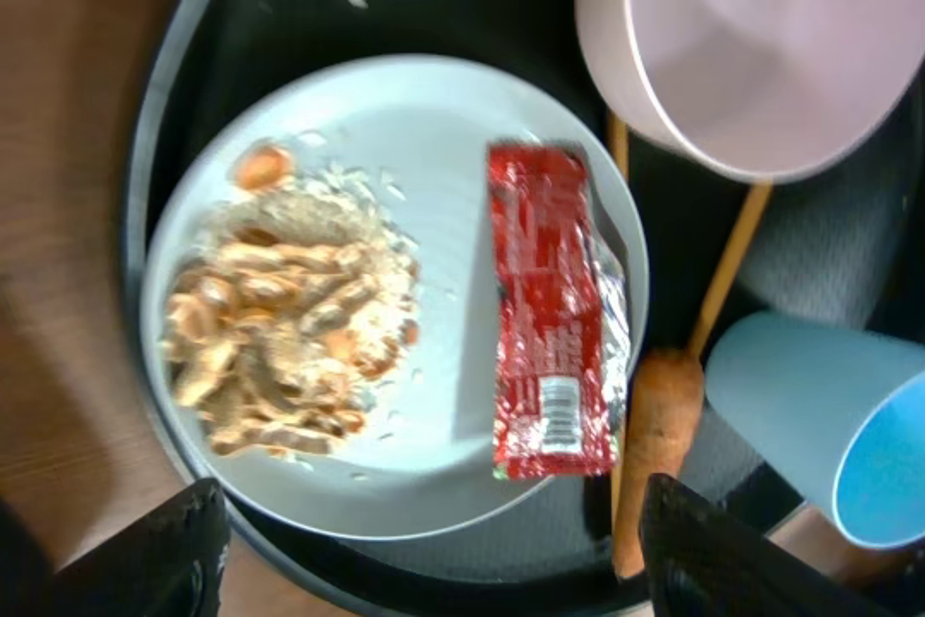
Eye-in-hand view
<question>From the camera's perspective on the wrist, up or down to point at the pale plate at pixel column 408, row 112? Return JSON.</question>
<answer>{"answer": "up"}</answer>
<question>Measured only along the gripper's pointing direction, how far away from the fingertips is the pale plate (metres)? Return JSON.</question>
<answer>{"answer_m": 0.134}</answer>
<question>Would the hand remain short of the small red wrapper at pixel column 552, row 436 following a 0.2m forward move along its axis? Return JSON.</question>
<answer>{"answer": false}</answer>
